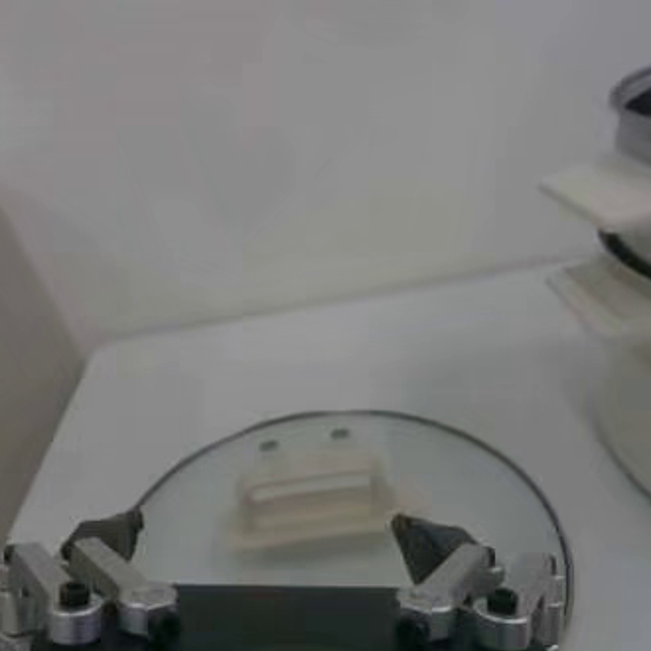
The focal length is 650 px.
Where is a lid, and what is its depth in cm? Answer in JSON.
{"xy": [271, 509], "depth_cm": 39.6}
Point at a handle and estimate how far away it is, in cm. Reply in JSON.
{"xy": [640, 324], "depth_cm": 31.4}
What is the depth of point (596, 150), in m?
0.618
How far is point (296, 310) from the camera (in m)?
0.698
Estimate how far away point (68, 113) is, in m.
0.616
